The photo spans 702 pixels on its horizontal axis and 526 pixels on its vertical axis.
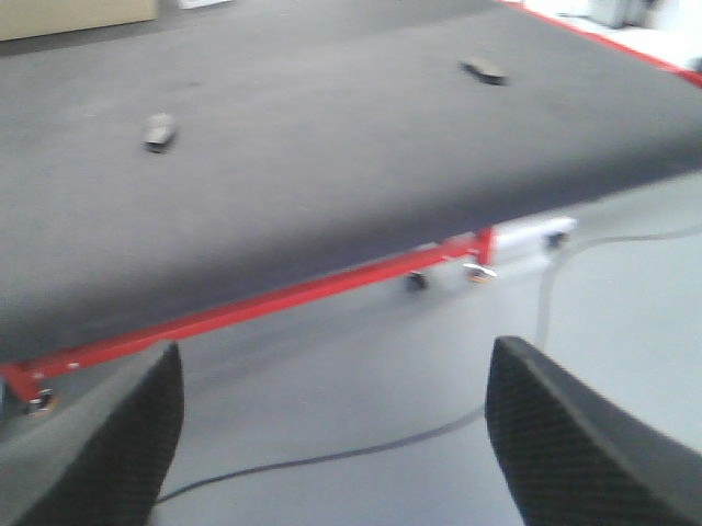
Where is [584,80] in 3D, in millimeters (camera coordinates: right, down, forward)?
(382, -246, 845)

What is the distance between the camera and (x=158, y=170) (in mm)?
726

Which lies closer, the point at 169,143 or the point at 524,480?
the point at 524,480

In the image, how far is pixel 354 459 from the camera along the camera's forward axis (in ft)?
4.069

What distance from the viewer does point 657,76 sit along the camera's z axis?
2.746 feet

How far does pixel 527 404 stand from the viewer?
0.104 metres

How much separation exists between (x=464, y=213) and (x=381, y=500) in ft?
2.557

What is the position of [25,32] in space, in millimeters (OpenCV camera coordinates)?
(-727, -483, 1274)

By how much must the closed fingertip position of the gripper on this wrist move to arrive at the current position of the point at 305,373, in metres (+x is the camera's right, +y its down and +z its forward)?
(-0.086, 0.327, 1.323)

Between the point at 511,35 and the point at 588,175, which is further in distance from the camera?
the point at 511,35

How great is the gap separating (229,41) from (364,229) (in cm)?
71.2

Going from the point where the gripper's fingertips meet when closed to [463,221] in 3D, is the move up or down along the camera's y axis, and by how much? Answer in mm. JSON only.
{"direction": "up", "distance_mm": 51}

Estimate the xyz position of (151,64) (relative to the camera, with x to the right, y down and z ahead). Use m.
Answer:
(-0.363, -0.343, 1.068)

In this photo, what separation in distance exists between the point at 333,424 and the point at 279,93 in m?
0.811

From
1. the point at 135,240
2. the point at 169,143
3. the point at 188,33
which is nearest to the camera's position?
the point at 135,240

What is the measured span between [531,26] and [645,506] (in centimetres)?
114.1

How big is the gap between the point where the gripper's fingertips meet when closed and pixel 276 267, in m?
0.492

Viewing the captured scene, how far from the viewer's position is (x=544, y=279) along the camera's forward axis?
65.20 inches

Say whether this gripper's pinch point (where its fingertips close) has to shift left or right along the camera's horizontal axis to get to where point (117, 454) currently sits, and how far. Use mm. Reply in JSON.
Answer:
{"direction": "left", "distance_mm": 36}

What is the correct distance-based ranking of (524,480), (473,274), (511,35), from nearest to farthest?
(524,480) → (511,35) → (473,274)

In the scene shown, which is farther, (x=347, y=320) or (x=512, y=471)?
(x=347, y=320)

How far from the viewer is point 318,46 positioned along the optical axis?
107.6 centimetres

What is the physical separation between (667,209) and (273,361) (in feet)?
4.701

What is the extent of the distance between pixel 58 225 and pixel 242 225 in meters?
0.219

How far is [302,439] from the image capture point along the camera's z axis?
1289 mm

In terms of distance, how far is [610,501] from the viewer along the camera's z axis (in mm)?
76

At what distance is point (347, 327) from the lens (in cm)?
156.5
